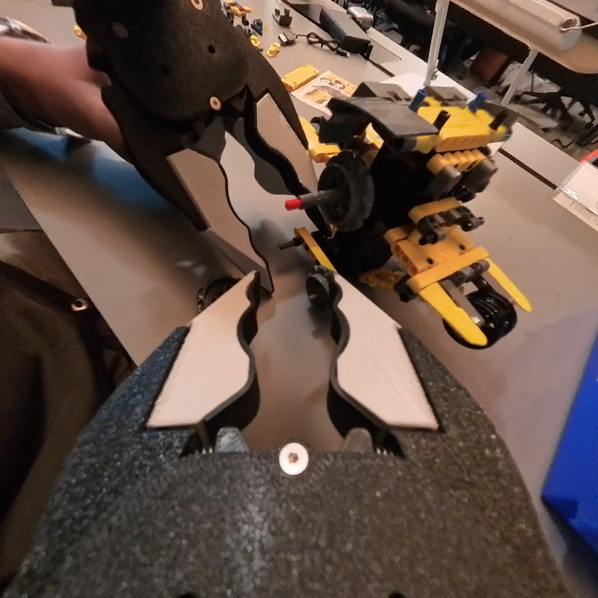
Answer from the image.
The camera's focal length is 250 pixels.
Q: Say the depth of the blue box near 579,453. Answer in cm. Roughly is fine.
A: 17 cm
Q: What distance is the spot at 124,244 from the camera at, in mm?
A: 187 mm
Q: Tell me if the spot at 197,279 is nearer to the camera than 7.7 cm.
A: no
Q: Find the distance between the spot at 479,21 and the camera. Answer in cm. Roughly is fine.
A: 123 cm
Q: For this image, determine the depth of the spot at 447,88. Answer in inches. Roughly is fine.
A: 6 in
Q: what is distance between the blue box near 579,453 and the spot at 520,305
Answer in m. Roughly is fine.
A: 0.12 m
